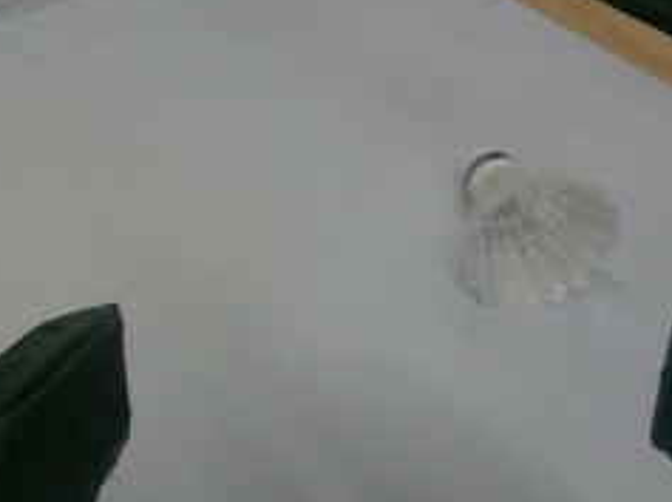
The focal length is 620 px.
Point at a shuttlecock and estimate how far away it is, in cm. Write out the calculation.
Location: (531, 231)
Edge pixels: (464, 228), (617, 234)
Size in the image = √((617 - 464)² + (234 - 228)²) = 153 px
Actual size ≈ 6.8 cm
Depth = focal length · actual size / size in the image = 620 · 6.8 / 153 = 27.6 cm
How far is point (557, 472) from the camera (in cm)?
22.6
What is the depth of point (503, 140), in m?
0.334
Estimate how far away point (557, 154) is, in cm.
33.2
